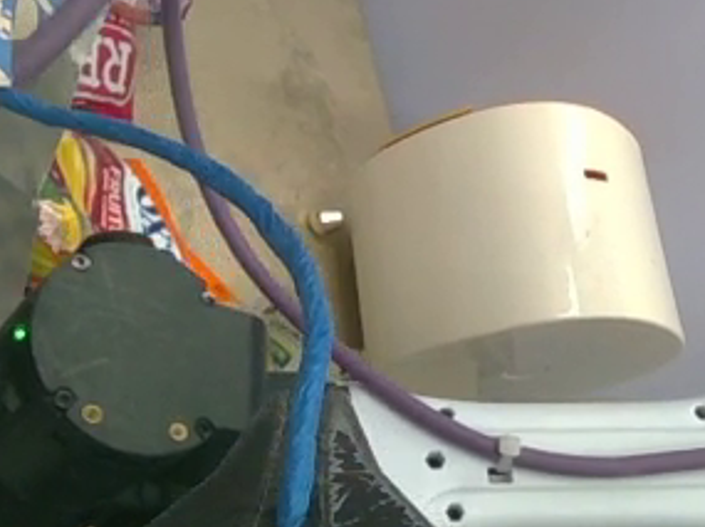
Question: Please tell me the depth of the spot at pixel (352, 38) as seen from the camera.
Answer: The camera is separated from the spot at pixel (352, 38) by 99.3 centimetres.

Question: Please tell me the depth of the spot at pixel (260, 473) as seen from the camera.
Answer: The camera is separated from the spot at pixel (260, 473) by 10.6 centimetres.

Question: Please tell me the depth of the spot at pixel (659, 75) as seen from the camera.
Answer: The camera is separated from the spot at pixel (659, 75) by 89.7 centimetres.

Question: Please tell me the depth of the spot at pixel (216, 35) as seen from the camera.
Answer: The camera is separated from the spot at pixel (216, 35) by 79.4 centimetres.

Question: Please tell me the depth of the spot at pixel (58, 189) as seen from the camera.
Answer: The camera is separated from the spot at pixel (58, 189) by 49.9 centimetres.

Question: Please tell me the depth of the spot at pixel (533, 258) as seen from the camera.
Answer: The camera is separated from the spot at pixel (533, 258) by 65.0 centimetres.

